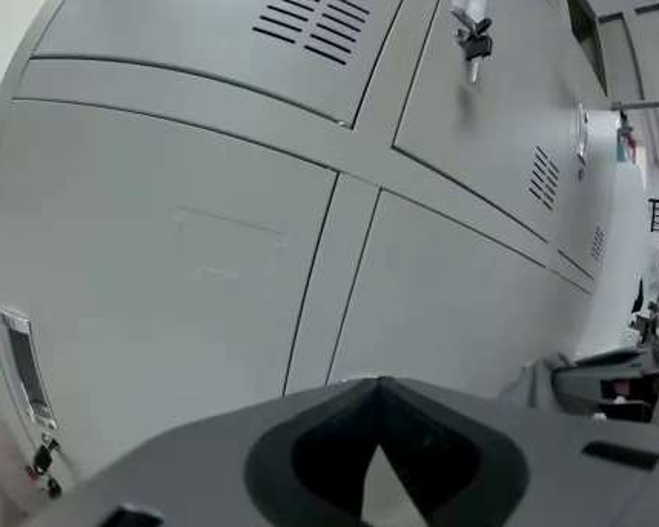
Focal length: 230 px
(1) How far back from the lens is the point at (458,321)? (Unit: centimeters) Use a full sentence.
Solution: In this image, the depth of the point at (458,321) is roughly 19.2 centimeters.
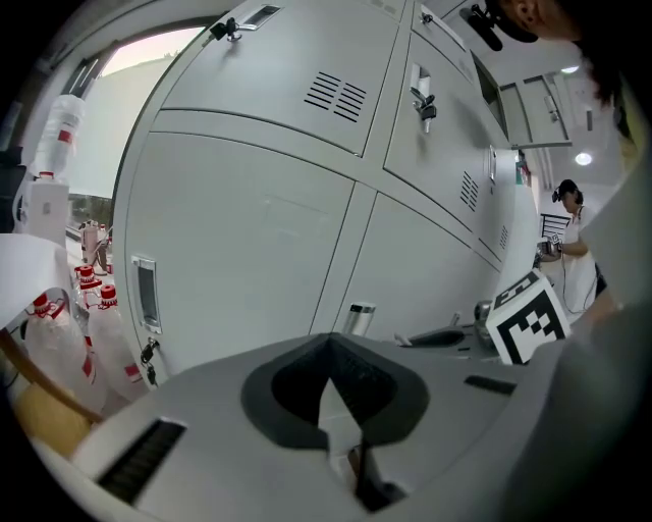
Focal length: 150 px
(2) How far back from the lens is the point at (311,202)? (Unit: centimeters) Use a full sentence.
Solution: In this image, the depth of the point at (311,202) is roughly 15.5 centimeters.
